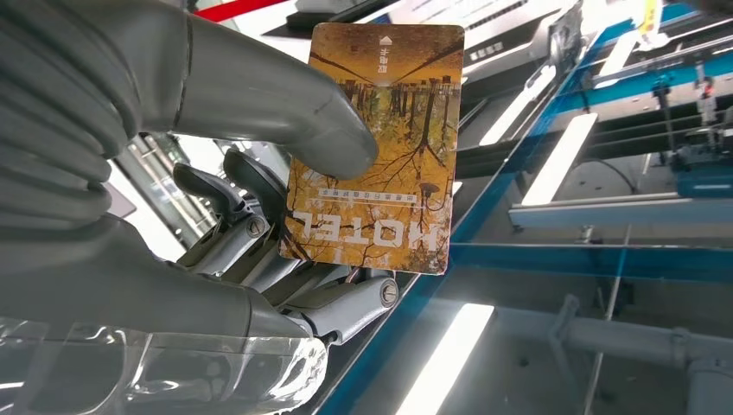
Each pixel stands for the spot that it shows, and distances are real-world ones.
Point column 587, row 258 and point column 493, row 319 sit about 2.0 ft from each other.
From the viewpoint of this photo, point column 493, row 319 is 6.7 ft away.
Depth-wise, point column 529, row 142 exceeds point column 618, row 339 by 6.3 ft.
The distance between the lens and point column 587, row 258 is 6.6 ft.
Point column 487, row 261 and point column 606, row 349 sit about 2.8 ft from each other.
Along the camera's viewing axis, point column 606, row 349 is 5.9 ft out.
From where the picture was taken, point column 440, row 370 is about 6.1 ft away.
